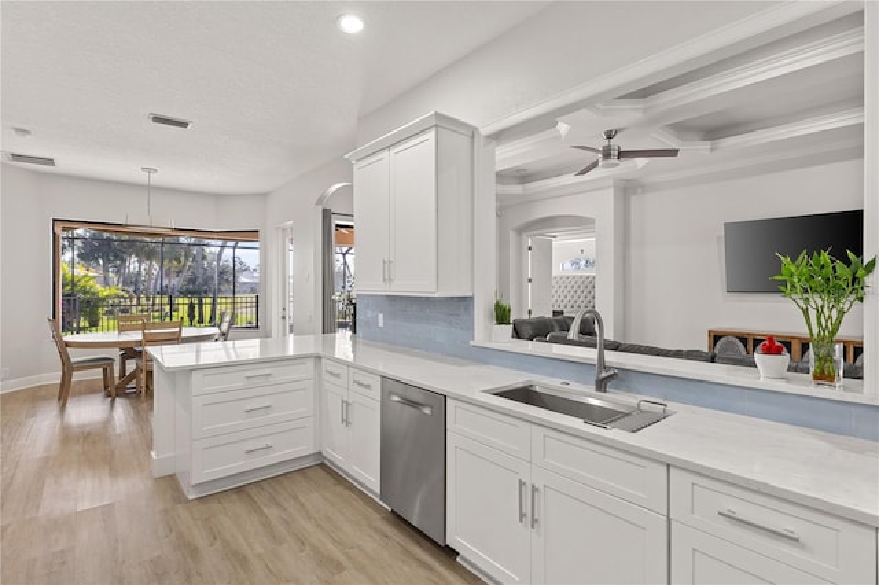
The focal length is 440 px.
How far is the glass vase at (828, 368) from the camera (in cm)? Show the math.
Opposite edges: (836, 342), (836, 388)
True span ≈ 15.5 cm
Span in pixels = 388 − 342 = 46 px
Distance from the camera = focal length × true span / span in pixels = 440 × 15.5 / 46 = 148.3 cm
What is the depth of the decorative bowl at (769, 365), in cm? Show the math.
Opposite edges: (754, 359), (789, 359)
True span ≈ 13.2 cm
Span in pixels = 789 − 754 = 35 px
Distance from the camera = focal length × true span / span in pixels = 440 × 13.2 / 35 = 165.9 cm
